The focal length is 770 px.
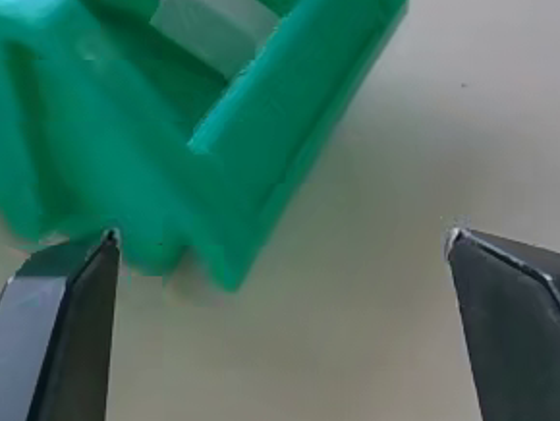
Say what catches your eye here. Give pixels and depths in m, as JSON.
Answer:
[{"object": "white coupler", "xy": [221, 14], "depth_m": 0.215}]

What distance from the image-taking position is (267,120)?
0.18 m

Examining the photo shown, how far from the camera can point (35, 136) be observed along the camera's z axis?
168 mm

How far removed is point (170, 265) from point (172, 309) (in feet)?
0.04

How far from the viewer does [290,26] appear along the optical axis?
191 millimetres

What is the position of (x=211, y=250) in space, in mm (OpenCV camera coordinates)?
(-15, 9, 163)

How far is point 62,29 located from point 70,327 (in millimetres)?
86

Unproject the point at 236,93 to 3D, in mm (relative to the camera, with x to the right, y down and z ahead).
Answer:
(-10, -27, 174)

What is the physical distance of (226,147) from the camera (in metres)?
0.17

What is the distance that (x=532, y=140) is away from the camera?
0.779 feet

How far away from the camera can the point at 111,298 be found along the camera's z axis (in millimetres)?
96

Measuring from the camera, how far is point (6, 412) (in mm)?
62

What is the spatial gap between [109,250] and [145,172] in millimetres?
63

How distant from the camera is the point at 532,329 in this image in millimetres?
81
